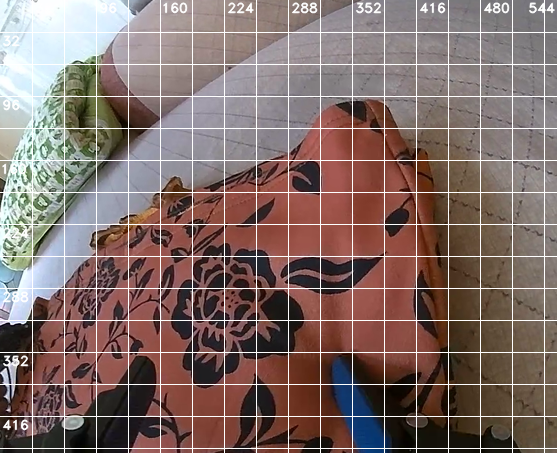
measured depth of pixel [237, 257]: 16.2 centimetres
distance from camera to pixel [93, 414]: 6.5 centimetres
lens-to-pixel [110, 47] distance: 55.0 centimetres
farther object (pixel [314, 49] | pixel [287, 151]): Pixel [314, 49]
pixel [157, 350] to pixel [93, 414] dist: 9.1 centimetres
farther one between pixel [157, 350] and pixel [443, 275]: Pixel [157, 350]
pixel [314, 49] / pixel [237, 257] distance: 30.4 centimetres
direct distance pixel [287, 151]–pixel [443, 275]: 15.5 centimetres
